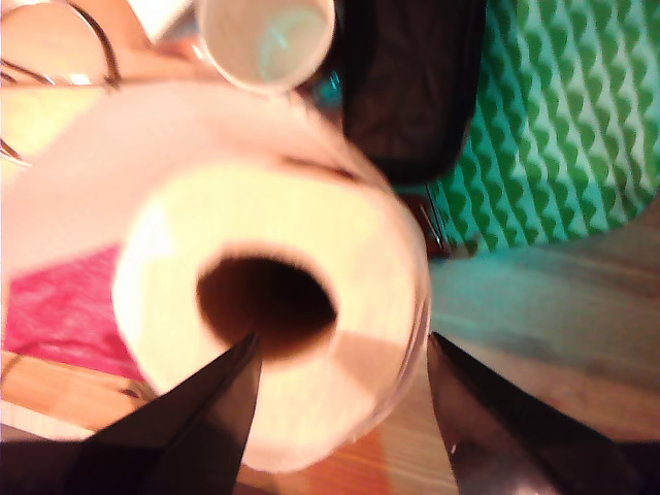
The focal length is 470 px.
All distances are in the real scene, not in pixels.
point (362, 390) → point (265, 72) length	9.1 inches
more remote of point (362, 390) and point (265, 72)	point (265, 72)
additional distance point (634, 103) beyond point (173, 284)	4.8 inches
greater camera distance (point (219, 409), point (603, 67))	point (603, 67)
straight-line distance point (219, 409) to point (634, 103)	11.4 inches
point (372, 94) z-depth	11.7 inches
